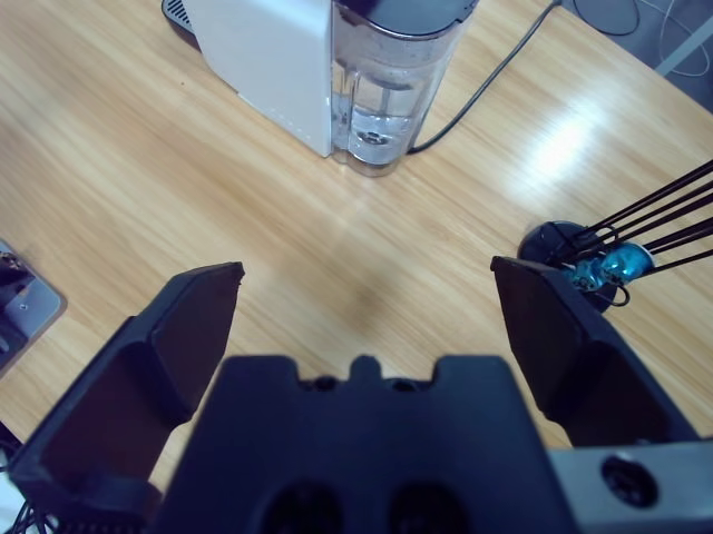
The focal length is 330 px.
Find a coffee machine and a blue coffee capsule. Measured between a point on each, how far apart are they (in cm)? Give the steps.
Coffee machine: at (345, 72), depth ~ 24.8 cm
Blue coffee capsule: at (630, 260), depth ~ 25.6 cm
Gap across the image ~ 26.2 cm
Depth gap = 25.6 - 24.8 = 0.8 cm
Total distance = sqrt(gap across the image**2 + depth gap**2) = sqrt(26.2**2 + 0.8**2) = 26.2 cm
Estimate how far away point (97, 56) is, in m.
0.37
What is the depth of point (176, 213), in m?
0.33
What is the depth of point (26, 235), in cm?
31.0
